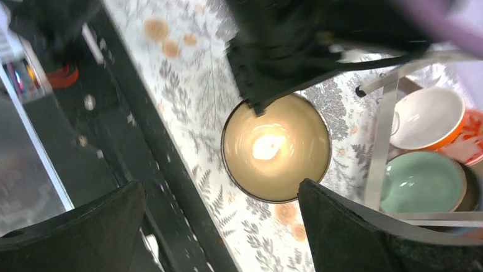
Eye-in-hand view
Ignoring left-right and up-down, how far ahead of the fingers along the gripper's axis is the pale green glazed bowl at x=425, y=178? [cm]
Close to 15.3 centimetres.

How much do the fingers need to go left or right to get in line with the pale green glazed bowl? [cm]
31.8 centimetres right to line up with the pale green glazed bowl.

